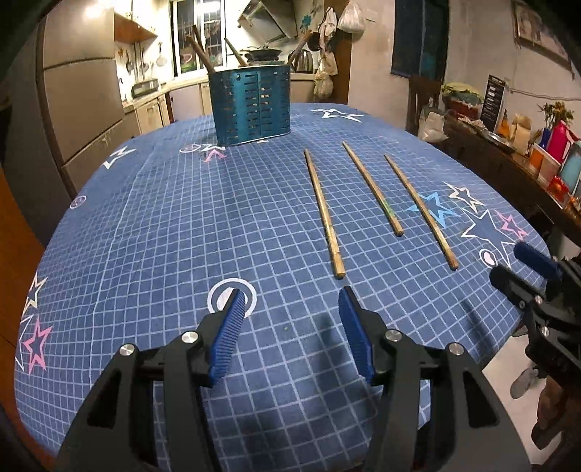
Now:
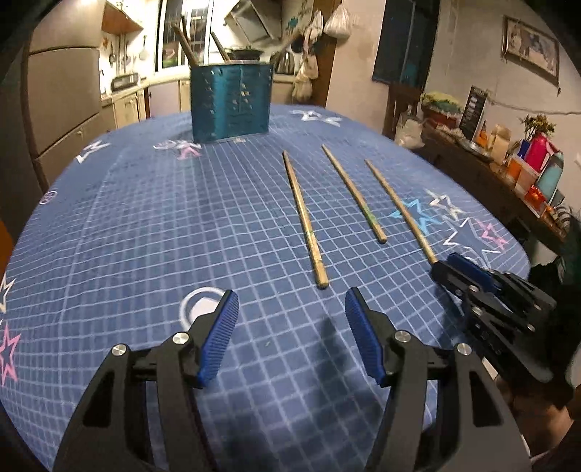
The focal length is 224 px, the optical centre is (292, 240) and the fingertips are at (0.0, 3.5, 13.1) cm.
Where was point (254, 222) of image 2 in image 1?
[277, 218]
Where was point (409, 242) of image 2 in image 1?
[426, 235]
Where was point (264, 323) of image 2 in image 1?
[284, 310]
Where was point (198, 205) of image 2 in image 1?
[225, 204]
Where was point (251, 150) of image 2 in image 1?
[274, 149]
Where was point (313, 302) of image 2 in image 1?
[330, 291]
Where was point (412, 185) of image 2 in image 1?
[432, 179]
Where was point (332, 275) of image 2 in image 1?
[349, 266]
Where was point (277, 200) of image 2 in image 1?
[299, 197]
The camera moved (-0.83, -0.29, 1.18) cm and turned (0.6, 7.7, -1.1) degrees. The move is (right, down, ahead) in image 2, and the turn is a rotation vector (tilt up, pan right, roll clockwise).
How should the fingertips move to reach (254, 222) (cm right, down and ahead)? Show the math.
In image 1: (277, 218)
Lens distortion: small
With the camera's turn undone = (277, 218) rotated by (-0.6, -7.7, 1.1) degrees = (247, 219)
Parallax in x = 247 − 254 = -7 px, too small to triangulate
Estimated depth ≈ 19.4 cm
Right of the camera = (x − centre x) × depth / focal length = (254 − 292) × 19.4 / 224 = -3.3 cm
Down from the camera = (y − centre y) × depth / focal length = (222 − 240) × 19.4 / 224 = -1.6 cm
Offset = (right, down, depth) − fingertips = (-3.3, -1.6, 19.4) − (0.0, 3.5, 13.1) = (-3.3, -5.1, 6.3) cm
Is that point where the fingertips would close? no
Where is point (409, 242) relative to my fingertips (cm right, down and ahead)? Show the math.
In image 1: (426, 235)
Lens distortion: too large to triangulate
Estimated depth ≈ 19.8 cm
Right of the camera ≈ 11.5 cm
Down from the camera ≈ 0.2 cm
Offset = (right, down, depth) − fingertips = (11.5, 0.2, 19.8) − (0.0, 3.5, 13.1) = (11.5, -3.3, 6.7) cm
Is that point where the fingertips would close? no
